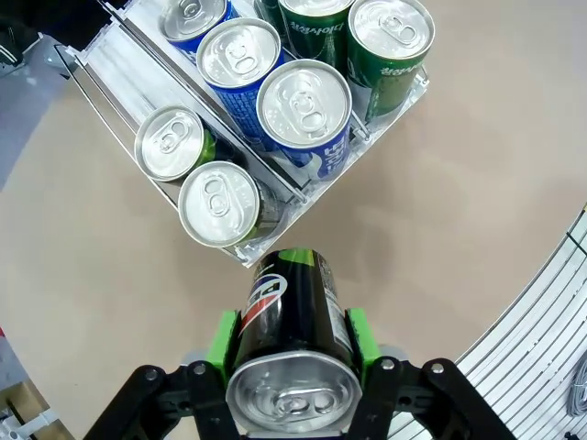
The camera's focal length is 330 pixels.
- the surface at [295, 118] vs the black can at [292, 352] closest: black can at [292, 352]
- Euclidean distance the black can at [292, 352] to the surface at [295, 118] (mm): 119
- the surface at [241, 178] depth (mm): 193
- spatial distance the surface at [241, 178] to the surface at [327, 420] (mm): 139
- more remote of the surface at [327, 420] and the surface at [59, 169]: surface at [59, 169]
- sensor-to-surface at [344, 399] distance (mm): 103
